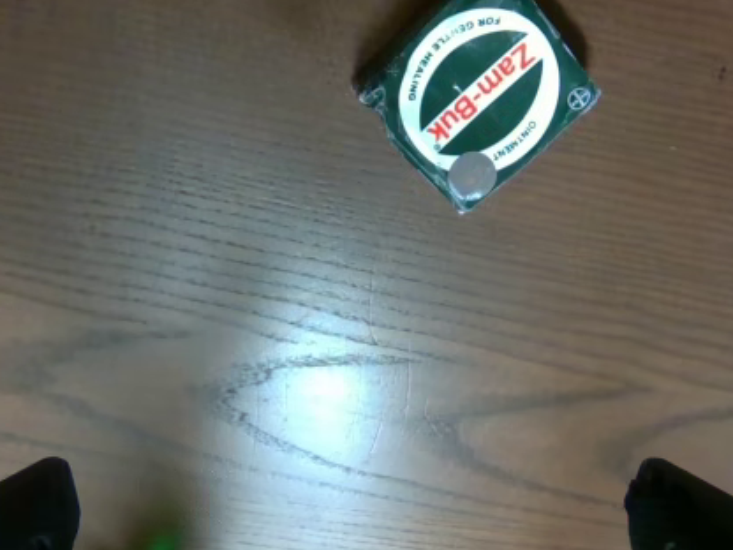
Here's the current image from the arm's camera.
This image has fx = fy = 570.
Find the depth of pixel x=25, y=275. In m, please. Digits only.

0.242

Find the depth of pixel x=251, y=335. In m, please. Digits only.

0.261

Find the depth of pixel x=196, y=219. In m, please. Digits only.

0.237

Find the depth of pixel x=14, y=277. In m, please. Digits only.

0.242

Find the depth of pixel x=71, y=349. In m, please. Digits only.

0.258

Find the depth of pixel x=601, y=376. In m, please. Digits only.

0.282

